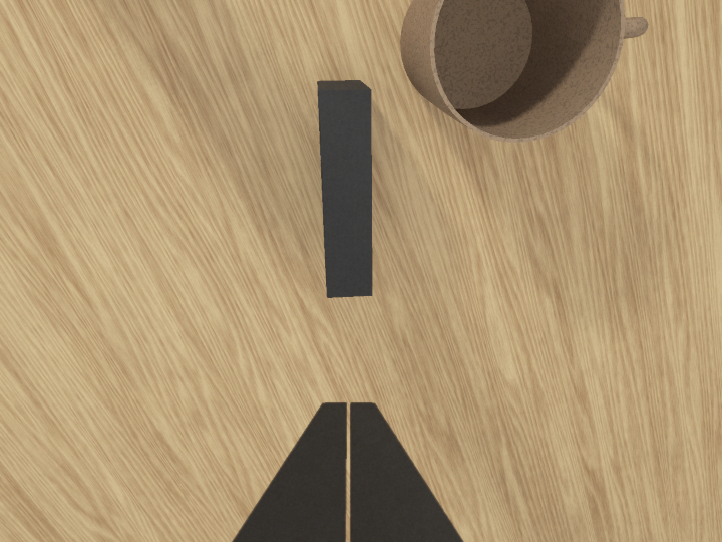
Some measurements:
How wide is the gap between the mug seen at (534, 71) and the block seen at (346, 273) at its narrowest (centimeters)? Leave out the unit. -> 2.9
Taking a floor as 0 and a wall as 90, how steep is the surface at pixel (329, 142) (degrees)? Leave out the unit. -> 0
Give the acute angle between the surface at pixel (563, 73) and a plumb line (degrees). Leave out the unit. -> 1
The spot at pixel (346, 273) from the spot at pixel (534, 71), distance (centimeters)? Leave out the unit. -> 18.5
